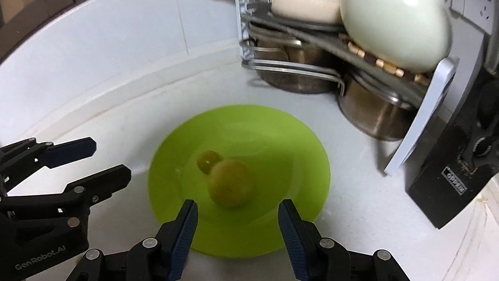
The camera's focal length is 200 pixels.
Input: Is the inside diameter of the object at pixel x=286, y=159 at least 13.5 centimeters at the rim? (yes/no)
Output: yes
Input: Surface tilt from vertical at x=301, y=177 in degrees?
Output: about 69 degrees
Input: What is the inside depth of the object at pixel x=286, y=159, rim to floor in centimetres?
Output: about 1.6 centimeters
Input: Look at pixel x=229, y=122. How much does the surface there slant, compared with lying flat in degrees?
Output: about 22 degrees
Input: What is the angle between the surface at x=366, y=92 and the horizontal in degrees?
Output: about 79 degrees
